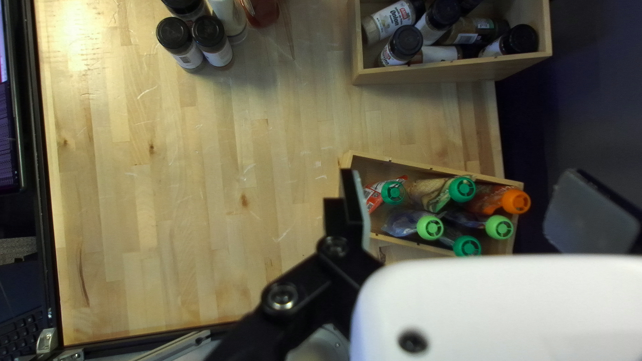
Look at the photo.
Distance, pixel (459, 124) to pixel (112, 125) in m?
approximately 0.589 m
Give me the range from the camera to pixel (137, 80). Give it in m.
approximately 0.579 m
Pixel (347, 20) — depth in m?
approximately 0.611 m
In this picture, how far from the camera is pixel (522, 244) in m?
approximately 0.784 m
